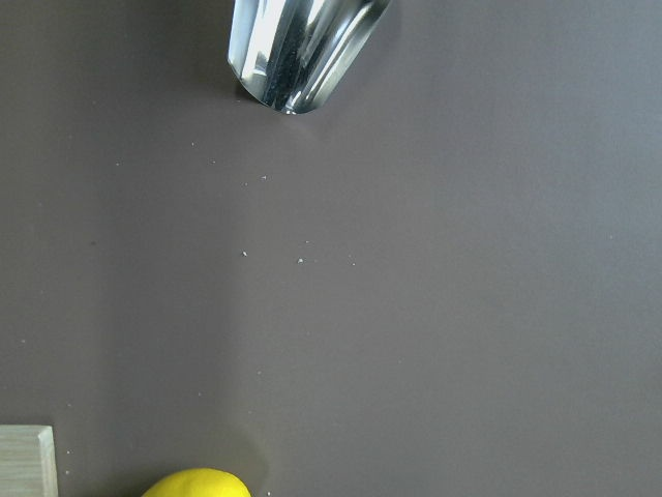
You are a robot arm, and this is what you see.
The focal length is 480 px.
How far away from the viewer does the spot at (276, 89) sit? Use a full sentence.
The camera is separated from the spot at (276, 89) by 31.8 centimeters.
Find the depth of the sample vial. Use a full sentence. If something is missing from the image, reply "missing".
missing
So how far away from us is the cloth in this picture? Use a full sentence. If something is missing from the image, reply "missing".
missing
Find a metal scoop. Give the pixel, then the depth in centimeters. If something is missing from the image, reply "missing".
(300, 51), 30.8 centimeters
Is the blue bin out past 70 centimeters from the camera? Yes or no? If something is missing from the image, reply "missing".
missing
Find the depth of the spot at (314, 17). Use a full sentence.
The spot at (314, 17) is at a depth of 30.2 centimeters.
